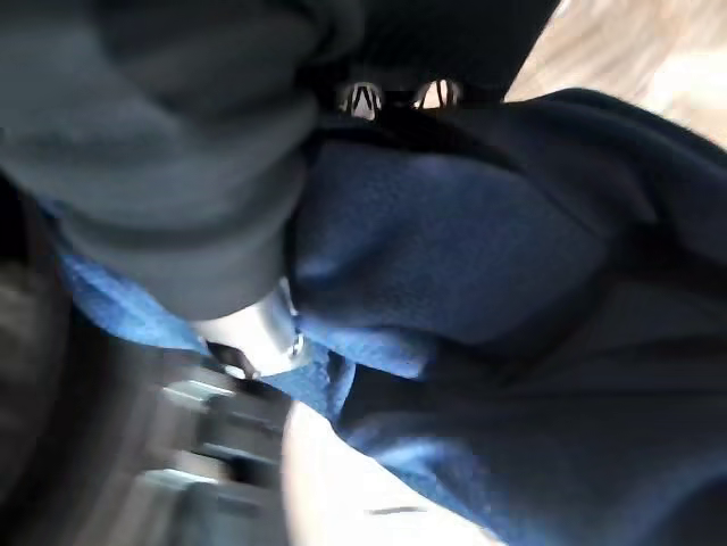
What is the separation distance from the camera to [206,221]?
0.055 metres

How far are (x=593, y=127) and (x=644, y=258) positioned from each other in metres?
0.030

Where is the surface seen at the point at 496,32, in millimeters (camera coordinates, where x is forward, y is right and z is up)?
(73, 30, 51)

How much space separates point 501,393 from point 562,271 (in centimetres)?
2.6

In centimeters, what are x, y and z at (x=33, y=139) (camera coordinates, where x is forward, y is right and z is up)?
(4.4, -3.8, 1.8)

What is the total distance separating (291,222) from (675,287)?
69mm

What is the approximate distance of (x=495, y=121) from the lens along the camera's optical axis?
80mm

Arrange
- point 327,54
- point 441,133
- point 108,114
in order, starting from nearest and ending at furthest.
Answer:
point 108,114
point 327,54
point 441,133

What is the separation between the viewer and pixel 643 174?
7.1 cm

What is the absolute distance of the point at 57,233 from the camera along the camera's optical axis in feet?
0.287

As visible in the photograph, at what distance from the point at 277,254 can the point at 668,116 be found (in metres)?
0.355

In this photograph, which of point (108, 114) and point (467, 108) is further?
point (467, 108)

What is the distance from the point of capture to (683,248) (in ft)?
0.213

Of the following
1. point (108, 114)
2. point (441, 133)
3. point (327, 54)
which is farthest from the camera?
point (441, 133)

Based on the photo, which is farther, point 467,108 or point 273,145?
point 467,108

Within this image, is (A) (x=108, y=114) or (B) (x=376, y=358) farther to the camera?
(B) (x=376, y=358)

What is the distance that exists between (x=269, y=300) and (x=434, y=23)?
0.064 meters

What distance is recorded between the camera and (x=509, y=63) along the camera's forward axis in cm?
7.7

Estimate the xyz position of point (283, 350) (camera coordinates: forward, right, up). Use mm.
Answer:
(83, -14, -14)

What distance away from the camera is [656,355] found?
0.058 metres

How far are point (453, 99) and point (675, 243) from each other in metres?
0.058

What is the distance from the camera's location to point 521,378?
69mm

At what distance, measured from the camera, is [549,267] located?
68mm
